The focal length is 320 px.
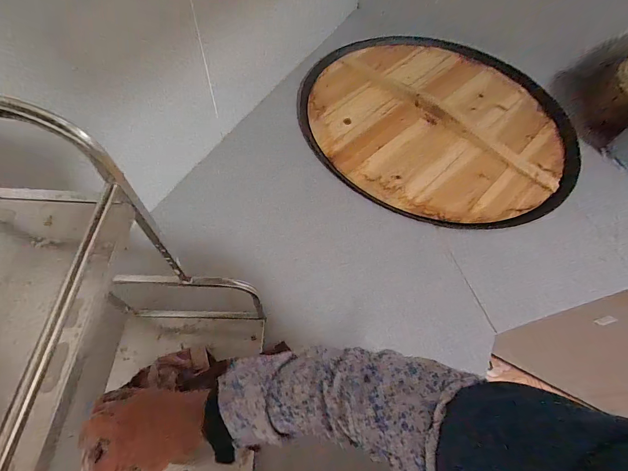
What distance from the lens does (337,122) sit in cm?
81.4

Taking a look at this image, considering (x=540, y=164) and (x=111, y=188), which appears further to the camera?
(x=540, y=164)

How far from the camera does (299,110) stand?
81.7 centimetres

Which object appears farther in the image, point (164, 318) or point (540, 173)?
point (540, 173)

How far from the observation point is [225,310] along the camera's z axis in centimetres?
51.7

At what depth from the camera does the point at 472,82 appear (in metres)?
0.92

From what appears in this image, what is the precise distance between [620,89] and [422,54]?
0.52 meters

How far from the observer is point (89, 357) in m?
0.44

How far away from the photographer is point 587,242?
873 millimetres

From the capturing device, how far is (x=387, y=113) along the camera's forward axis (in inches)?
32.87

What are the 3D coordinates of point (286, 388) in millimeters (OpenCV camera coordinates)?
(-28, 156, 321)

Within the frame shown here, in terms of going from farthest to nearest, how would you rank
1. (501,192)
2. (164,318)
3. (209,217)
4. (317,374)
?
1. (501,192)
2. (209,217)
3. (164,318)
4. (317,374)

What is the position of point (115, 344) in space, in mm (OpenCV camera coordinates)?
(-295, 161, 468)

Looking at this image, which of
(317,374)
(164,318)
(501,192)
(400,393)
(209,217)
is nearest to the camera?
(400,393)

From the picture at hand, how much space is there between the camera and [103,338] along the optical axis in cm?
45.9

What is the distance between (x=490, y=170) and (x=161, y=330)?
0.78 m

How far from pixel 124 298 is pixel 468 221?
669mm

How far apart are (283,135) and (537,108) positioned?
68.7 centimetres

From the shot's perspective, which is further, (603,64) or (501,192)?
(603,64)

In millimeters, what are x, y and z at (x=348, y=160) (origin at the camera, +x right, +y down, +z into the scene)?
(83, -179, 756)

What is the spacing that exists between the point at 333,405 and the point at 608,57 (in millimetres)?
1174

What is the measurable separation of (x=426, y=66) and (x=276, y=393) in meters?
1.02

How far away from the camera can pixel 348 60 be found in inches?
37.66
